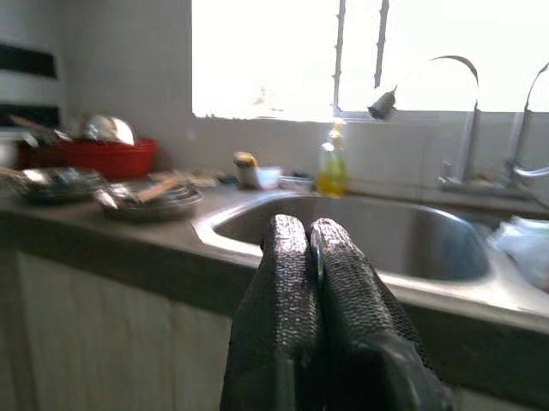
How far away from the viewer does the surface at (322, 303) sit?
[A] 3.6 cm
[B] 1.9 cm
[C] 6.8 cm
[C] 6.8 cm
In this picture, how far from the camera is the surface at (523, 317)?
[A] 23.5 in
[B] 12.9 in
[B] 12.9 in
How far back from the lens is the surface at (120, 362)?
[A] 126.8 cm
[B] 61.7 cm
[B] 61.7 cm
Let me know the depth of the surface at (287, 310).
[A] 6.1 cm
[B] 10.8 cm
[A] 6.1 cm
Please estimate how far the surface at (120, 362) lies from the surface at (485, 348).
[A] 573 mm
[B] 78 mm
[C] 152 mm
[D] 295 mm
[A] 573 mm
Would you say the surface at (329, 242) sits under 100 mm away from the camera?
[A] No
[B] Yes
[B] Yes
